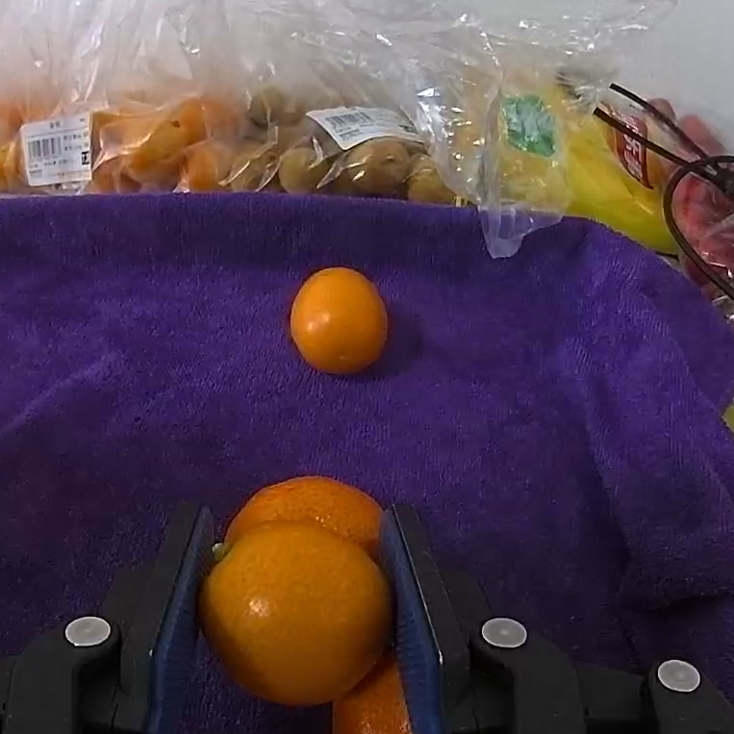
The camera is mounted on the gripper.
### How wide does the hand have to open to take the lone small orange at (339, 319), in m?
Around 0.032m across.

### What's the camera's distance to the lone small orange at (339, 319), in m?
Approximately 0.184m.

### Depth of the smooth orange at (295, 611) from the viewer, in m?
Roughly 0.090m from the viewpoint.

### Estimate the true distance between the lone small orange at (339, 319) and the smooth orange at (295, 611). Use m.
About 0.110m.

